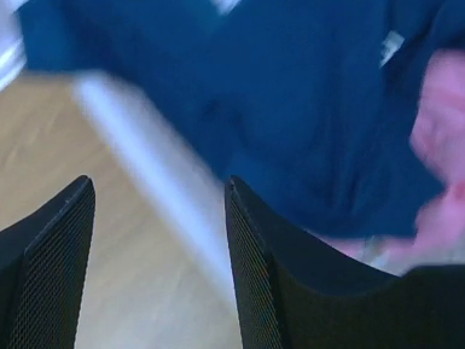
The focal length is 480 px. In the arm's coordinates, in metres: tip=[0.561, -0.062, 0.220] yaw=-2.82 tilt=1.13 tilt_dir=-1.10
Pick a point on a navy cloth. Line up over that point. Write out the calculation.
Navy cloth: pixel (275, 88)
Spot straight below the gripper: (251, 213)
Gap right in the picture ≈ 0.028 m
Gap up in the picture ≈ 0.070 m
Picture right, in the arm's axes = (cos(yaw), sin(yaw)) = (cos(-2.82), sin(-2.82)) = (-0.949, -0.316)
Picture up, in the arm's axes = (-sin(yaw), cos(yaw)) = (0.316, -0.949)
Move = gap right × picture right + gap up × picture up = 0.028 × (-0.949, -0.316) + 0.070 × (0.316, -0.949) = (-0.004, -0.075) m
New position = tip + move = (0.561, -0.062) + (-0.004, -0.075) = (0.557, -0.137) m
Distance to move = √((-0.004)² + (-0.075)²) = 0.075 m
Lined up to begin with (within 0.02 m)? 0.075 ≥ 0.02, so no
